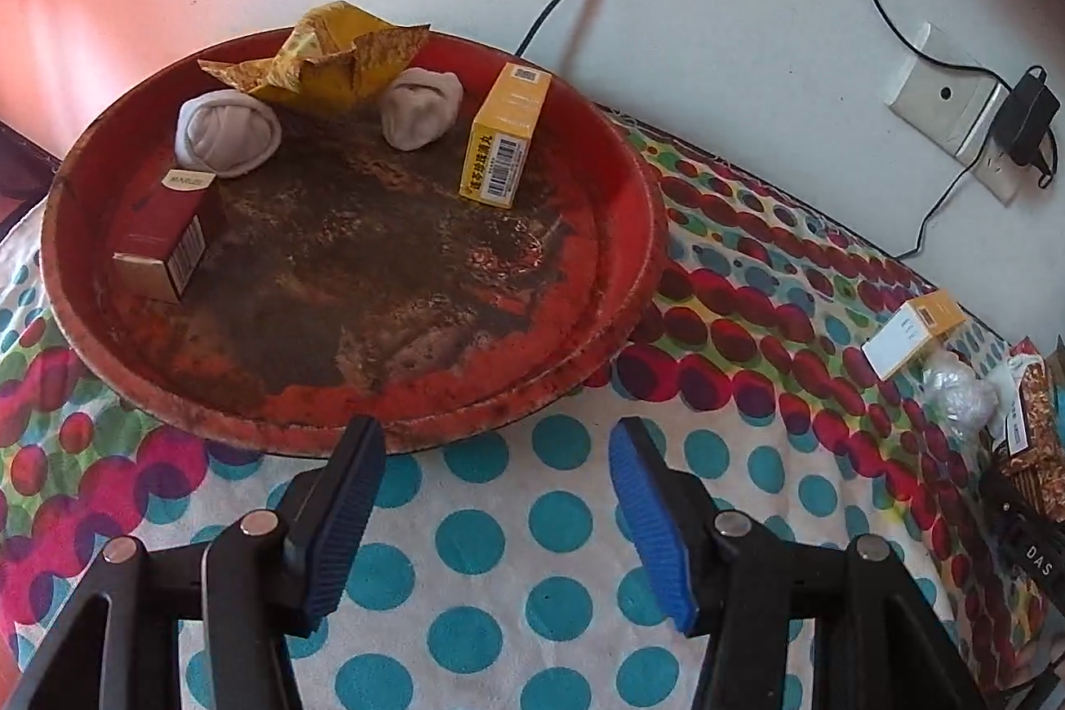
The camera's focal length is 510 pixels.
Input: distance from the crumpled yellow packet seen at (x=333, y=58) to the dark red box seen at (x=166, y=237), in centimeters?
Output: About 11.5 centimeters.
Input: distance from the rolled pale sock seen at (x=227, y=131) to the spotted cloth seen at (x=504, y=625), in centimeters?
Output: About 25.4 centimeters.
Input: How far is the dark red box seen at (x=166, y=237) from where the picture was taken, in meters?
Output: About 0.181 meters.
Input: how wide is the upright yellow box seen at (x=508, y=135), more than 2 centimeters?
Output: Yes.
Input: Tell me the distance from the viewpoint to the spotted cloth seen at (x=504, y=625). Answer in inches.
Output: About 5.6 inches.
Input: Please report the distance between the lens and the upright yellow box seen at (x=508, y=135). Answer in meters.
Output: About 0.243 meters.
